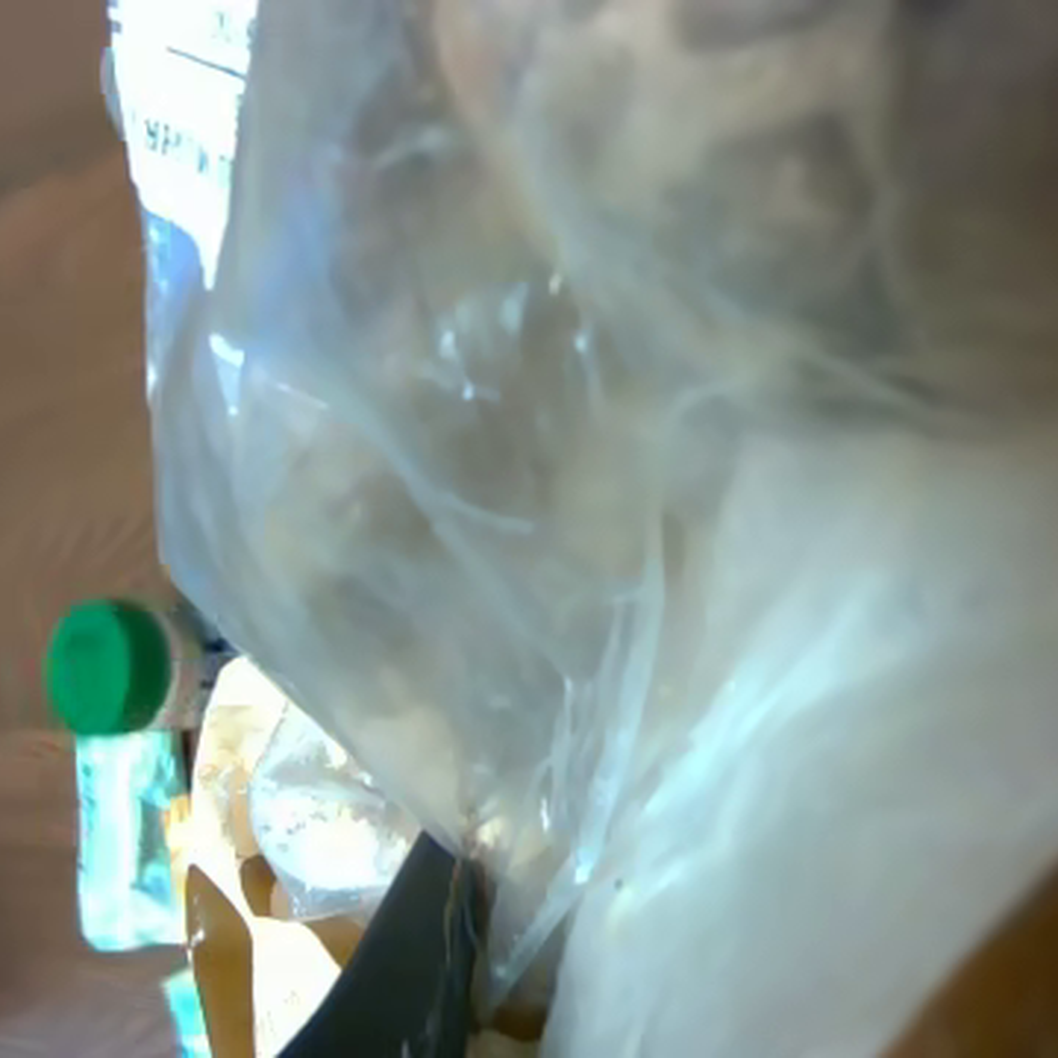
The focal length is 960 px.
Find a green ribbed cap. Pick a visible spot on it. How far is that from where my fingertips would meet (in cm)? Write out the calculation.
Where the fingertips would meet: at (536, 875), depth ≈ 9.5 cm
Green ribbed cap: at (107, 662), depth ≈ 43.8 cm
Ahead = object depth - fingertip depth = 43.8 - 9.5 = 34.3 cm
Right of the fingertips ≈ -19.8 cm
Down from the fingertips ≈ 2.9 cm
Total distance = sqrt(ahead^2 + right^2 + down^2) = sqrt(34.3^2 + (-19.8)^2 + 2.9^2) = 39.7 cm
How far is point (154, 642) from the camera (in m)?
0.446
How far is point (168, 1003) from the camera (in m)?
0.520
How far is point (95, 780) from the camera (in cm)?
52.8
